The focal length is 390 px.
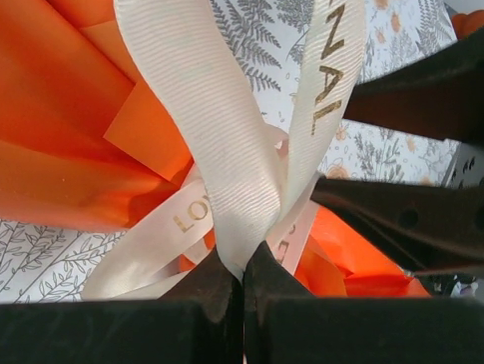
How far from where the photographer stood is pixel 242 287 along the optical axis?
9.2 centimetres

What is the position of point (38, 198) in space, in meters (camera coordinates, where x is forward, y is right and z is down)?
(0.157, -0.083, 0.007)

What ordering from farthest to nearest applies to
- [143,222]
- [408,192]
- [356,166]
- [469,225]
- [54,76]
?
[356,166] > [143,222] > [54,76] > [408,192] > [469,225]

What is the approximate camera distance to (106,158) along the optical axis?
0.592 ft

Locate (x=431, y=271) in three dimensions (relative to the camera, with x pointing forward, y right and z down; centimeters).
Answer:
(16.3, 8.0, 3.8)

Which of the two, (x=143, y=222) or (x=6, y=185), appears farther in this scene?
(x=143, y=222)

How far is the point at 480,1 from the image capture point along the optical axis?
0.60m

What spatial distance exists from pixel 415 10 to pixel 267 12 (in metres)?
0.28

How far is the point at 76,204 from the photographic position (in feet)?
0.55

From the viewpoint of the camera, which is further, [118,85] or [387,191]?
[118,85]

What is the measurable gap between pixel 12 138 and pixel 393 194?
0.15 meters

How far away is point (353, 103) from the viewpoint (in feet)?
0.64

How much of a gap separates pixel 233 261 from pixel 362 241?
0.21 meters

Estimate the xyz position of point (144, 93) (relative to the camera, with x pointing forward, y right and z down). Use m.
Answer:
(0.152, -0.038, -0.034)

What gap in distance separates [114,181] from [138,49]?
0.10 meters

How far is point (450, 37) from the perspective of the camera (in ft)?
1.88

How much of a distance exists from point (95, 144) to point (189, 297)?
12.2 cm

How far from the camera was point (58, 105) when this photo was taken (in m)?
0.17

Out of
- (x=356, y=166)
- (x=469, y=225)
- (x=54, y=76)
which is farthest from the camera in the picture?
(x=356, y=166)

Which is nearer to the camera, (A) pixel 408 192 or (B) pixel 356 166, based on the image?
(A) pixel 408 192

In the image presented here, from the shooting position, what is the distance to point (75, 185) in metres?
0.16

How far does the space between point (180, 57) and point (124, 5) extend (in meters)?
0.02

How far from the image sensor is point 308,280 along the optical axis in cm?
24.1
